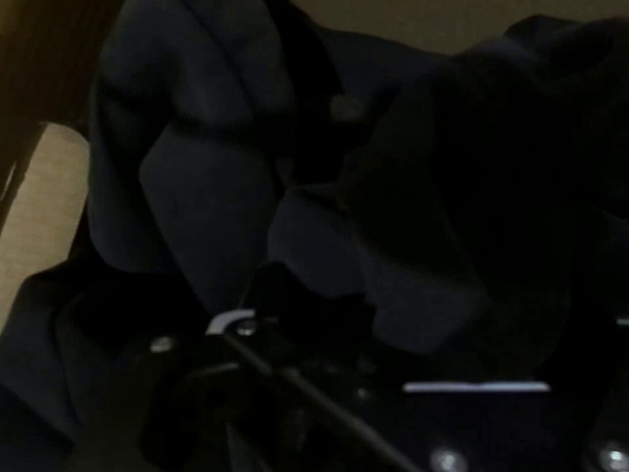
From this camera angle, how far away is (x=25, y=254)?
0.221m

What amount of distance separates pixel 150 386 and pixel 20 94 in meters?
0.163

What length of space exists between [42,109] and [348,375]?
0.192 m

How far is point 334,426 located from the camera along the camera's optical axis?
3.17 inches

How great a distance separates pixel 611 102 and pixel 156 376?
0.143m

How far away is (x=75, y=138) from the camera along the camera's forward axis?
227 millimetres

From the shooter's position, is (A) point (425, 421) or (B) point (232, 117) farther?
(B) point (232, 117)

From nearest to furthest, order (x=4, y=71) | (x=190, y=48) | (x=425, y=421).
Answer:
(x=425, y=421), (x=190, y=48), (x=4, y=71)

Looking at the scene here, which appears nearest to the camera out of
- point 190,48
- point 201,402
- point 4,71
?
point 201,402

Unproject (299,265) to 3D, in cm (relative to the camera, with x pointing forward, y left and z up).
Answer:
(14.7, 0.5, -0.9)

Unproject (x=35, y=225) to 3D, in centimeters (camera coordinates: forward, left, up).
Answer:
(22.1, 12.5, 0.5)

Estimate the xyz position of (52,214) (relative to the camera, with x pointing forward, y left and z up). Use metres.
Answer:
(0.224, 0.119, 0.010)

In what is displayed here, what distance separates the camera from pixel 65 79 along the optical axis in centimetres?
21.8

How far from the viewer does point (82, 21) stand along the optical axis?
0.216m

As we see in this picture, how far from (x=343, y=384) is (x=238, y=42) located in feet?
0.409

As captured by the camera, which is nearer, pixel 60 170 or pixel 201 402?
pixel 201 402

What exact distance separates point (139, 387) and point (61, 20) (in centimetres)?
17.9

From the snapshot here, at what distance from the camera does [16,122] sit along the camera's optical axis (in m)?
0.203

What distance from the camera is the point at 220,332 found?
0.115m

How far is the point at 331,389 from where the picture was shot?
87mm

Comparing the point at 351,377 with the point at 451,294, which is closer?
the point at 351,377

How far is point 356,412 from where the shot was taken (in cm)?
8.1

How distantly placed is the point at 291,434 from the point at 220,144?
102mm
